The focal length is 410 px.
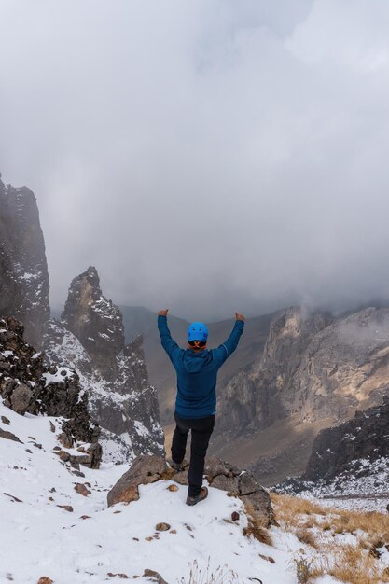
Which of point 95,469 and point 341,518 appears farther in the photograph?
point 95,469

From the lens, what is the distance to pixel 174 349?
798cm

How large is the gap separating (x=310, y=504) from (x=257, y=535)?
5612mm

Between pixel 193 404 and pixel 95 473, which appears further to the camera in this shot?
pixel 95 473

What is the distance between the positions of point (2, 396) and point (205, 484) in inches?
572

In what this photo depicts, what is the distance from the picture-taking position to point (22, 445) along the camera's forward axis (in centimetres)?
1444

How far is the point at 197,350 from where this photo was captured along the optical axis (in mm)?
7621

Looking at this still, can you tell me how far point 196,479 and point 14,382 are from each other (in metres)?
15.9

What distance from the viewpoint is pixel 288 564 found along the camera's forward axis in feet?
22.8

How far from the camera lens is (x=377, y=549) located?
8148 mm

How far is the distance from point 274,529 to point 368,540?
1.96 metres

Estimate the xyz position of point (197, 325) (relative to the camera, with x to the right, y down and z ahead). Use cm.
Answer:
(5, 61, 755)

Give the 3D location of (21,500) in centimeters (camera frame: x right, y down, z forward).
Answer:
(-373, 450, 884)

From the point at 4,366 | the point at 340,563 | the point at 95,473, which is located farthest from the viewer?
the point at 4,366

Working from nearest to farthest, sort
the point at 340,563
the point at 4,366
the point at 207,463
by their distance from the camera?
the point at 340,563 → the point at 207,463 → the point at 4,366

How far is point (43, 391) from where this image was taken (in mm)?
27594

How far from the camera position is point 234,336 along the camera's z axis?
779 centimetres

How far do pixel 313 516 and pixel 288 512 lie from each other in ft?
2.16

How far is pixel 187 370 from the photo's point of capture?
7598mm

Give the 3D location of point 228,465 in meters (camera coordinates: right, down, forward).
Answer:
(0.83, 4.31, 10.14)

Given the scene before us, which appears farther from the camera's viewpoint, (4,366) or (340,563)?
(4,366)

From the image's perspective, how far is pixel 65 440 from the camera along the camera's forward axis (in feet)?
60.3

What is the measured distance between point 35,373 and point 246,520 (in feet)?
74.5
